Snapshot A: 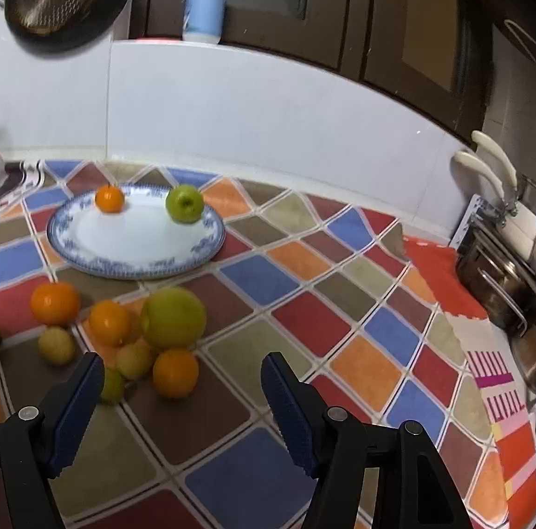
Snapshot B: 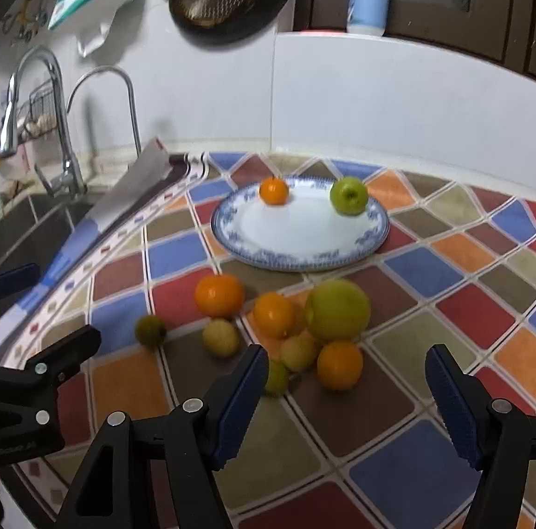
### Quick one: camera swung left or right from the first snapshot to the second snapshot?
left

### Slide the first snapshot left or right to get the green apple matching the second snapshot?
right

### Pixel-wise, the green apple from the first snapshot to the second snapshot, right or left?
right

